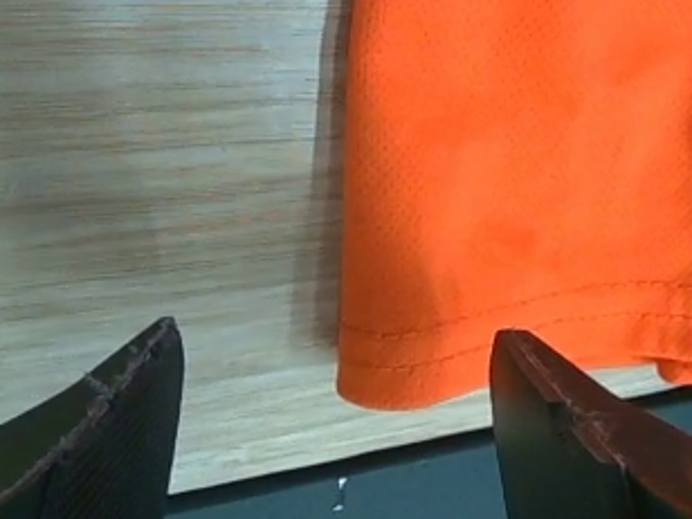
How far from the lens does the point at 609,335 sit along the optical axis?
0.192 metres

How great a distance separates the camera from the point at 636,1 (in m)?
0.168

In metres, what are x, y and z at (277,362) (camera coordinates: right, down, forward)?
(-0.013, 0.020, 0.174)

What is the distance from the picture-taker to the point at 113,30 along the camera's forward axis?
0.453 ft

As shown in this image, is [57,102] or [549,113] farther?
[549,113]

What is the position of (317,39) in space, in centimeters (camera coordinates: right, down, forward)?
(-0.5, -3.8, 15.1)

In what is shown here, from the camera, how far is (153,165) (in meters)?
0.149

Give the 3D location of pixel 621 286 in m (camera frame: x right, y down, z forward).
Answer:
(0.059, 0.006, 0.189)

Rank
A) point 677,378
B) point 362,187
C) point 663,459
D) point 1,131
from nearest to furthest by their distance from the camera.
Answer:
point 663,459 → point 1,131 → point 362,187 → point 677,378

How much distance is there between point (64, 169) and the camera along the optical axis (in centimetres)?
14.4

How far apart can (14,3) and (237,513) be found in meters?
0.108

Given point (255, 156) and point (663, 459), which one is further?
point (255, 156)

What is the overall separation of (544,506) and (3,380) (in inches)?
3.74

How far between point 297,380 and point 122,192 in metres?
0.054

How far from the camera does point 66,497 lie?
88mm

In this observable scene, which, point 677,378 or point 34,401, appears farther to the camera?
point 677,378

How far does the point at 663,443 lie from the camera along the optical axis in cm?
9.5

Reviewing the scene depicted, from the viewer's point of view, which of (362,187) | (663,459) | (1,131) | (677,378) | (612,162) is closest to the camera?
(663,459)

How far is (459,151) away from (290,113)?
32 mm

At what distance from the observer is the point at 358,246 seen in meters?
0.161

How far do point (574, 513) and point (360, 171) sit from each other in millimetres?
76

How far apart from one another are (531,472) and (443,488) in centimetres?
8.7

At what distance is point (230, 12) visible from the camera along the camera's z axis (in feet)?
0.472
